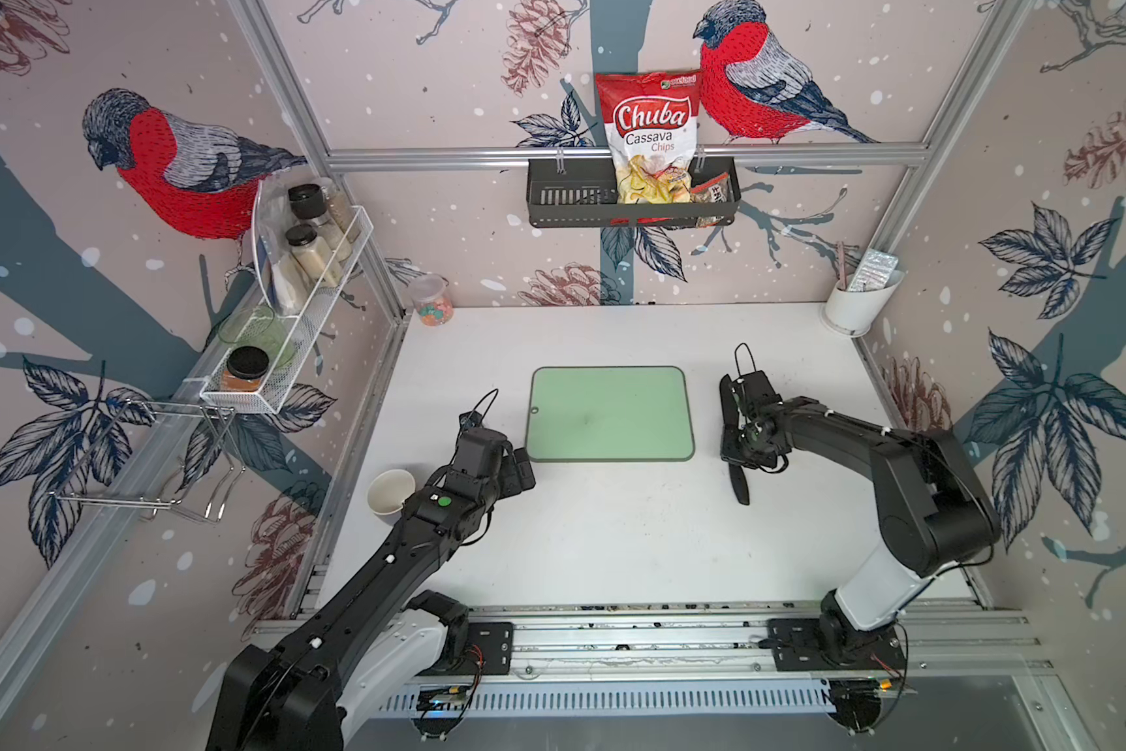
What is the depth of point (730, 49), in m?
0.83
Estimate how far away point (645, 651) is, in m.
0.75
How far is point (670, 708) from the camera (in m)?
0.70
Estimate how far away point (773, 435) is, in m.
0.72
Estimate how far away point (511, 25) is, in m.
0.80
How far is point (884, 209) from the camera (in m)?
1.07
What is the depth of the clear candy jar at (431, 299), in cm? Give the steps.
Real size ≈ 13.5 cm
Endpoints: (426, 272), (436, 326)
Apparent size = √((436 − 426)² + (326 − 272)²) = 55 px
Focal length ≈ 470 px
Depth = focal length × real size ÷ apparent size = 470 × 13.5 ÷ 55 = 115.4 cm
